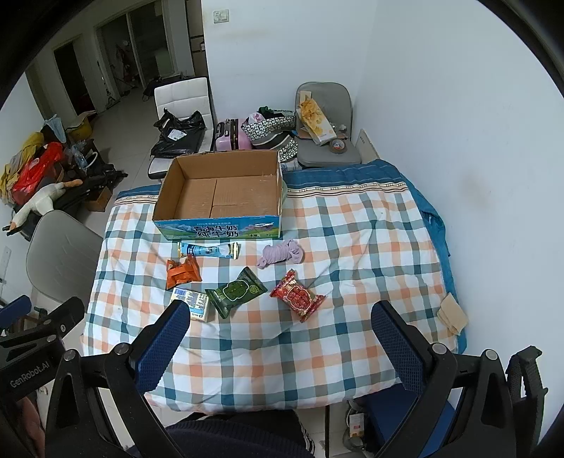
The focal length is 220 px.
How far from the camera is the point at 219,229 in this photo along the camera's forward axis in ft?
1.859

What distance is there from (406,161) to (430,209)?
27.5 centimetres

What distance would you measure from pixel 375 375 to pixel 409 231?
47.5 cm

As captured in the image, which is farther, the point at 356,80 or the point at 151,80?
the point at 151,80

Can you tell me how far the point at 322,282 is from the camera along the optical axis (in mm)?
568

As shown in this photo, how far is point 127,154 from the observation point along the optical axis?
1902mm

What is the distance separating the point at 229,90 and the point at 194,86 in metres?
0.247

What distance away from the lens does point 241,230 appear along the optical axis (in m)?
0.572

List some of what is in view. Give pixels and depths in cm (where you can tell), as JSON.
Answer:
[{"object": "tan cloth", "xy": [453, 313], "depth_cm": 49.3}, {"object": "orange packet", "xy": [183, 271], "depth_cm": 54.0}, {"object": "blue tube pack", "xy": [208, 251], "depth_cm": 59.5}, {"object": "pale yellow pack", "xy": [191, 303]}, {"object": "red packet", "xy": [296, 295], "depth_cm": 53.0}, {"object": "green packet", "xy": [235, 291], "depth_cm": 54.2}]

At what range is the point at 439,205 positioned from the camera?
0.648 meters

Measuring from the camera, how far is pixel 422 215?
675mm

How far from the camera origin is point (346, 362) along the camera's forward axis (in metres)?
0.455

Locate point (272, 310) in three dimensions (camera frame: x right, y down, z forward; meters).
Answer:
(-0.021, 0.182, 0.527)

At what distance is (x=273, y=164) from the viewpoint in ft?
2.315

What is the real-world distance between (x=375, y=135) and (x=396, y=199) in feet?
1.777

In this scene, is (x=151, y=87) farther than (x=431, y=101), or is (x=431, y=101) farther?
(x=151, y=87)

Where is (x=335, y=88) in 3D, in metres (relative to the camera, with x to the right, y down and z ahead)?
(0.329, -0.899, 1.061)

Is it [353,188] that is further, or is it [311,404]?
[353,188]
